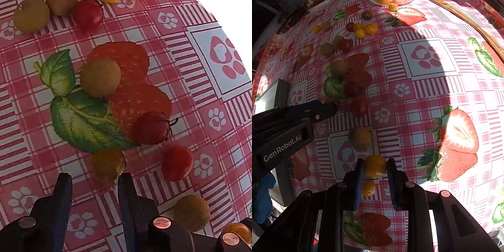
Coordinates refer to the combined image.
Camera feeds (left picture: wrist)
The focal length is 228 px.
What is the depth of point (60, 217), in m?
0.085
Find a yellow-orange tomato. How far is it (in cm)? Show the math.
Location: (108, 164)
Edges: (94, 174), (126, 160)
Span in the image = sqrt((126 - 94)^2 + (174 - 160)^2) = 35 px
True span: about 2.2 cm
Depth = focal length * true span / span in the image = 228 * 2.2 / 35 = 14.3 cm
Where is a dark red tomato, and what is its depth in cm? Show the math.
Location: (151, 127)
Edges: (132, 128), (170, 128)
Span in the image = 170 - 132 = 38 px
True span: about 2.5 cm
Depth = focal length * true span / span in the image = 228 * 2.5 / 38 = 15.0 cm
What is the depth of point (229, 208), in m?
0.150
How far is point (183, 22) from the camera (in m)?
0.178
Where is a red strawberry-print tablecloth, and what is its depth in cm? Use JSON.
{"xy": [4, 127], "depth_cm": 14.1}
